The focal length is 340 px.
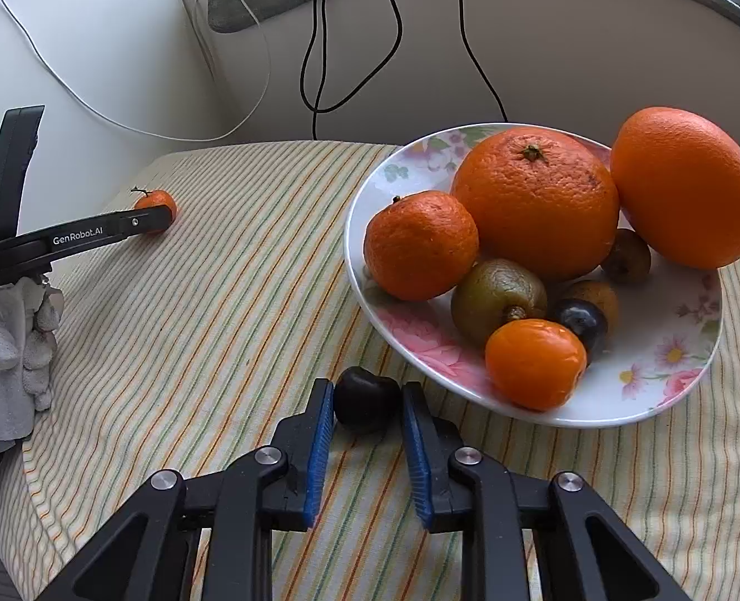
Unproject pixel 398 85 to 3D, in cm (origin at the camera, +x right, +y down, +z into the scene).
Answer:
(3.3, -24.3, 33.3)

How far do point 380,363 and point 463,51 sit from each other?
326 mm

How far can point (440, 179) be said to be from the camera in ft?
0.57

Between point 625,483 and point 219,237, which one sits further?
point 219,237

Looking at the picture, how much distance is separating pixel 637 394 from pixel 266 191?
244 millimetres

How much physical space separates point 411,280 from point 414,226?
0.058 ft

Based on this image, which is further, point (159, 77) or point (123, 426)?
point (159, 77)

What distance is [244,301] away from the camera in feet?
0.57

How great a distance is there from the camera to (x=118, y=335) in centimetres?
17.8

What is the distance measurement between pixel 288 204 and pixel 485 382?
17.4 centimetres

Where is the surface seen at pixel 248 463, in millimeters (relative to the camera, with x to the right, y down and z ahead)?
(-29, 39, 72)

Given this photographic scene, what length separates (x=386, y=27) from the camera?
275 millimetres

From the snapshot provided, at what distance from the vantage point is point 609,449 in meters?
0.10

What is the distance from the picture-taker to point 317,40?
1.008 feet

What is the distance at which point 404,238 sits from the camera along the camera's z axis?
103mm

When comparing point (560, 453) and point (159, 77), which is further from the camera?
point (159, 77)

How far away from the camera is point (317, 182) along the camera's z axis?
0.23 meters

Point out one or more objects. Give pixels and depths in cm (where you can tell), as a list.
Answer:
- dark plum [583, 323]: 9.0 cm
- small dark fruit [366, 400]: 11.4 cm
- small orange fruit [536, 361]: 7.8 cm
- floral plate [655, 398]
- kiwi [496, 298]: 10.0 cm
